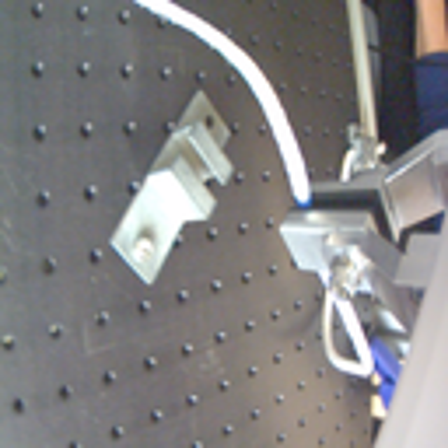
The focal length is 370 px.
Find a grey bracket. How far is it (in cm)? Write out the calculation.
Position in the image: (173, 194)
Opposite edges: (151, 174), (211, 210)
Size in pixels = √((211 − 151)² + (210 − 174)²) = 70 px
Real size ≈ 3.6 cm
Depth = focal length × real size / size in pixels = 370 × 3.6 / 70 = 19.0 cm
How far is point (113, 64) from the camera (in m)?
0.19
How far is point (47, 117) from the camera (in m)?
0.17
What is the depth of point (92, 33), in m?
0.18
